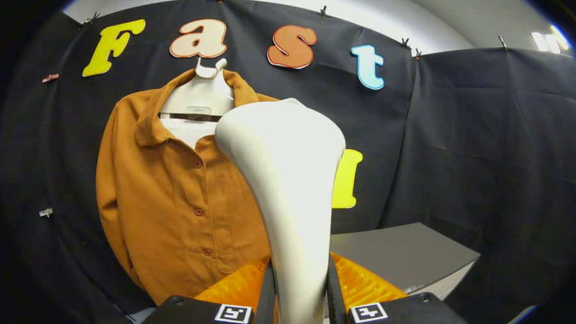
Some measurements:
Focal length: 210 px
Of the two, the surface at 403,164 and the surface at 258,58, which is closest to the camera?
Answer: The surface at 258,58.
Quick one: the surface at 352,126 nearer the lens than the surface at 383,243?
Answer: No.
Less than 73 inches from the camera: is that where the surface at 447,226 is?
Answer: Yes.
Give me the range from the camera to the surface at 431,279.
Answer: 11.9 inches.
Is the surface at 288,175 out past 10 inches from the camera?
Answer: No.
